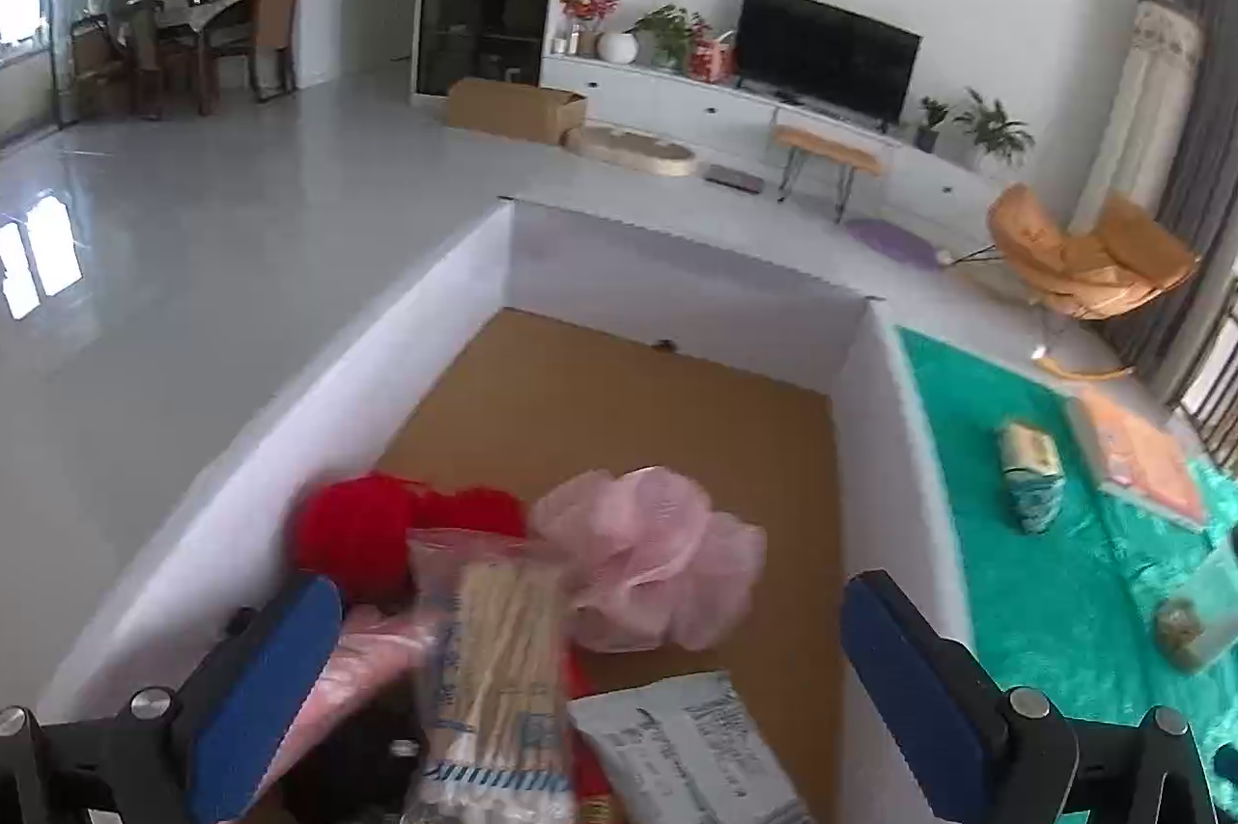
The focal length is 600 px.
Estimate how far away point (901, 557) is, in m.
0.252
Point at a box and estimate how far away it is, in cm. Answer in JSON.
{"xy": [675, 272], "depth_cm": 44.4}
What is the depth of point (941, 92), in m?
2.183
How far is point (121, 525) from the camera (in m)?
0.864
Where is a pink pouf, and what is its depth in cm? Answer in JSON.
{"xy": [656, 562], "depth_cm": 24.1}
